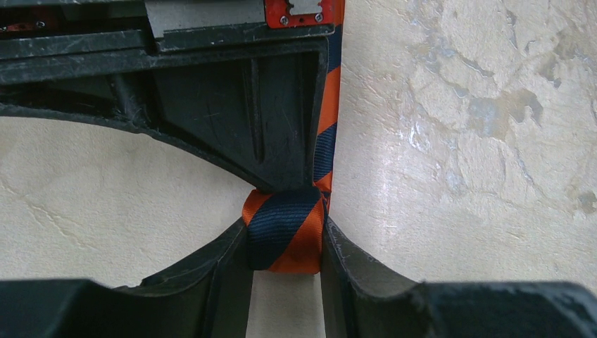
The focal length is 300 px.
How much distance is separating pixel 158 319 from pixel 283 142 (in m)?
0.081

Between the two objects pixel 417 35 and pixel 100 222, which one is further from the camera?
pixel 417 35

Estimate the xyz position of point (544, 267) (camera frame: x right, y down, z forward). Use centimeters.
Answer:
(13.6, 5.5, 16.9)

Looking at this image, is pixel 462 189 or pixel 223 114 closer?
pixel 223 114

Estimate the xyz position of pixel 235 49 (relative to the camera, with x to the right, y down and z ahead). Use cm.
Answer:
(-1.8, -3.3, 8.3)

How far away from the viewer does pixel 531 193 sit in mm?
174

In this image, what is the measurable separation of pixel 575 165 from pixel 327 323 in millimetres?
176

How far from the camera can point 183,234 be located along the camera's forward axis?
0.159m

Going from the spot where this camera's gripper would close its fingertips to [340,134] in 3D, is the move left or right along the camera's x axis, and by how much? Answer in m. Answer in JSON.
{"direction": "right", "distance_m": 0.029}

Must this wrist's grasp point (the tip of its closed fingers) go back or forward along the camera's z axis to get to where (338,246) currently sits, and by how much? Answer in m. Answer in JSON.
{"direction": "back", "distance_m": 0.047}

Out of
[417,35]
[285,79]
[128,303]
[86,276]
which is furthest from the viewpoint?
[417,35]

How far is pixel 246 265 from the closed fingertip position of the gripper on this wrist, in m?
0.032

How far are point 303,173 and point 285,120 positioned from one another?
0.028 meters

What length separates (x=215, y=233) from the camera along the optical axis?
0.160 m

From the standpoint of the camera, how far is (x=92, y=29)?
0.246 ft

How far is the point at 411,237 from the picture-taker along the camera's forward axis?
166 mm

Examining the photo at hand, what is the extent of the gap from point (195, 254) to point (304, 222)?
47 millimetres

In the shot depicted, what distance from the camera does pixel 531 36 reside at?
7.44 inches

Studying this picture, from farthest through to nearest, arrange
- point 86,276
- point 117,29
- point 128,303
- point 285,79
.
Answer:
1. point 86,276
2. point 285,79
3. point 117,29
4. point 128,303

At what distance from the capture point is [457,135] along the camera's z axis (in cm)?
17.6

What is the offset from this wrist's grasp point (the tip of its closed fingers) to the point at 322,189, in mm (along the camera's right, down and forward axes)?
(18, -14, 12)

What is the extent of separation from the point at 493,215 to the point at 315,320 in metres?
0.115

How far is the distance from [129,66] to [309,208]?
82mm

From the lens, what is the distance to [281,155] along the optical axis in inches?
4.88

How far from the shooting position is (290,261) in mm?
130

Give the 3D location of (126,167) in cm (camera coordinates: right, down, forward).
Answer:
(-9.4, -0.1, 16.2)
